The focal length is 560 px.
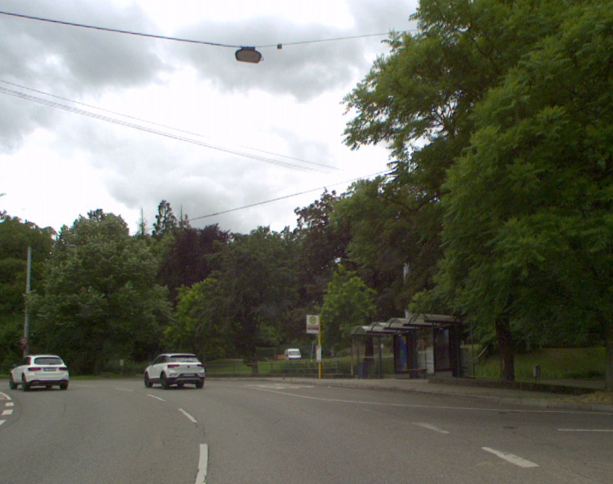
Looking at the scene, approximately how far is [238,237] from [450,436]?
31505 millimetres

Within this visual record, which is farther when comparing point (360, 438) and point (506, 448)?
point (360, 438)

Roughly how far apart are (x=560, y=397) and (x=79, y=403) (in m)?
14.5

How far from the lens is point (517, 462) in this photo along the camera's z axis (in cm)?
682

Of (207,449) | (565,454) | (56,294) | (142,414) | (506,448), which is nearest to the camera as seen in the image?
(565,454)

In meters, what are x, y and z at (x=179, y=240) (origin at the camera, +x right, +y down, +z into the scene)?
(-14.35, 0.17, 65.39)

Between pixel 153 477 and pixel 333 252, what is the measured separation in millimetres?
42951

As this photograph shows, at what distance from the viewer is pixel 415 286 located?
2006 centimetres

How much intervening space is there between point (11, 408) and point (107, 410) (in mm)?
4062

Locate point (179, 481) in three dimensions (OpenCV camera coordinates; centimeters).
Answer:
(-158, 293, 658)

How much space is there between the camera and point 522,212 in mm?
12126

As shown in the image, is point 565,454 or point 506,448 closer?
point 565,454

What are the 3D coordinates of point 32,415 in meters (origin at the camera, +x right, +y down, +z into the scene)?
(-7.17, 4.50, 14.35)

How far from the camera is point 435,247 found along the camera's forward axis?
2070 cm

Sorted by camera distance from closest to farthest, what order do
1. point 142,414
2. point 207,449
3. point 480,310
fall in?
point 207,449 → point 142,414 → point 480,310

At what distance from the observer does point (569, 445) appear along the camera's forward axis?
7927mm

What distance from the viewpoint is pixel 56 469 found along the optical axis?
742 cm

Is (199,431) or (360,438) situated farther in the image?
(199,431)

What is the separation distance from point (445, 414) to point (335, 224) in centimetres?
594

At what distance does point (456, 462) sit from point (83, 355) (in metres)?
49.0

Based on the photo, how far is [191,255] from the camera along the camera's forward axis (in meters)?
65.3

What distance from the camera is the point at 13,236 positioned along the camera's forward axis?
5420 centimetres

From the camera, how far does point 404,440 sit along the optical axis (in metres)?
8.89
